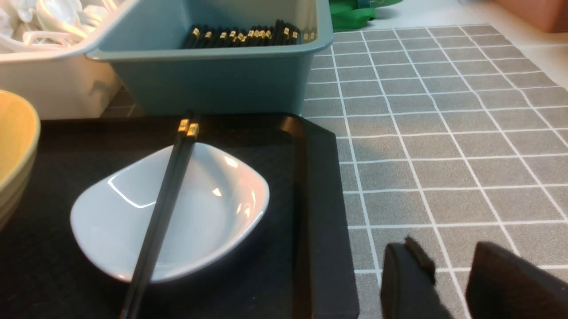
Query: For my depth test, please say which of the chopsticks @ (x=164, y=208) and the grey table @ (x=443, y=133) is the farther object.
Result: the grey table
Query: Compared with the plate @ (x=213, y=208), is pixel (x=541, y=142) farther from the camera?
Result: yes
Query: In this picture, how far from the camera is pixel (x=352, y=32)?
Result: about 0.649 metres
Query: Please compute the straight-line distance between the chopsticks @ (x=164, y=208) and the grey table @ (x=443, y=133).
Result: about 0.287 metres
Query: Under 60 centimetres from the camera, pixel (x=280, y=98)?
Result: yes
